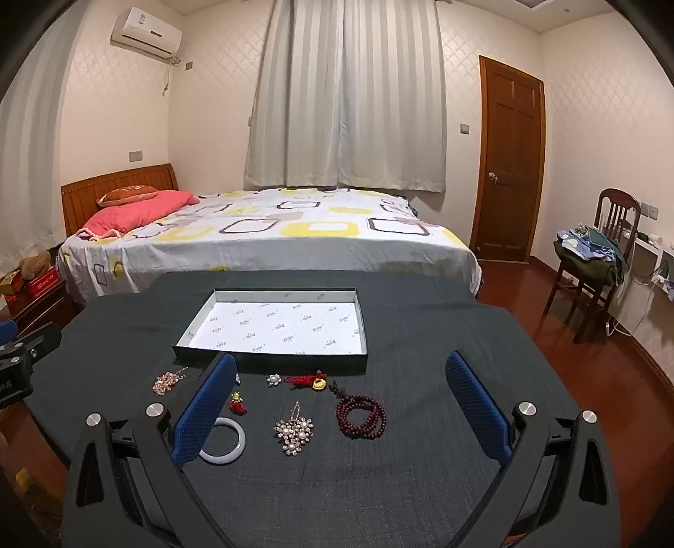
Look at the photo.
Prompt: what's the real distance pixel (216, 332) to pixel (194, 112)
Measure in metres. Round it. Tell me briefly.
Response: Straight line: 2.4 m.

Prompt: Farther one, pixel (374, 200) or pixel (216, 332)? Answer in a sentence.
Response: It's pixel (374, 200).

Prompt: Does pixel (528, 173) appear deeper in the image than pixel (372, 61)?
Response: Yes

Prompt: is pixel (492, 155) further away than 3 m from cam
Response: No

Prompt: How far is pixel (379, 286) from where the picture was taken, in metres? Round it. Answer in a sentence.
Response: The depth is 0.7 m.

